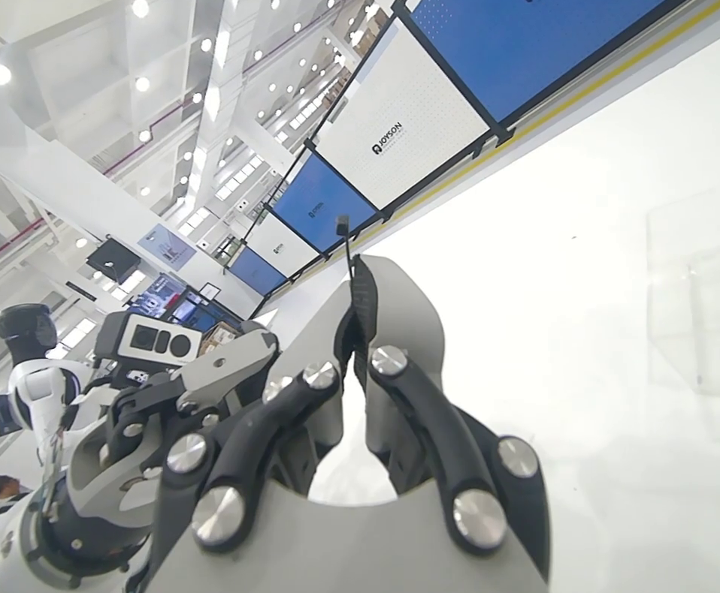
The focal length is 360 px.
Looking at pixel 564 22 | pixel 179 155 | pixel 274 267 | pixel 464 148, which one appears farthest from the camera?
pixel 179 155

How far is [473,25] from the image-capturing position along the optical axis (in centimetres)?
187.5

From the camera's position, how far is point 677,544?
5.19 inches

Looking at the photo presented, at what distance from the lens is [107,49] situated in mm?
4650

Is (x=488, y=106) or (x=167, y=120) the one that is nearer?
(x=488, y=106)

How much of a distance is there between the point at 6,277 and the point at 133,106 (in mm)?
3409

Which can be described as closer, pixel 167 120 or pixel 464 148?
pixel 464 148

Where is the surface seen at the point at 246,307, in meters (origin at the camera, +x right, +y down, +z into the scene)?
(-1.841, 0.169, 5.697)

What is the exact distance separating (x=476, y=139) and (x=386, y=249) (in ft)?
7.028

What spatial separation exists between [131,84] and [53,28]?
1.473 meters

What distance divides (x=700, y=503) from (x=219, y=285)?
594.9 cm

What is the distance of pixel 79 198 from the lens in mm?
4614

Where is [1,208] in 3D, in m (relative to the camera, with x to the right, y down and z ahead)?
(-5.263, -1.308, 4.910)

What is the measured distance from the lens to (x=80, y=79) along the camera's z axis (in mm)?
4630

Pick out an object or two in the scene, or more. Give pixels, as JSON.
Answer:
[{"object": "thin black plastic zip tie", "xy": [346, 245]}]

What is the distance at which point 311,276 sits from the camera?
4370 millimetres

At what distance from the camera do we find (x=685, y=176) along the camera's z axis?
0.239 m

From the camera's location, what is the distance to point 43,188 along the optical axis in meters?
4.347
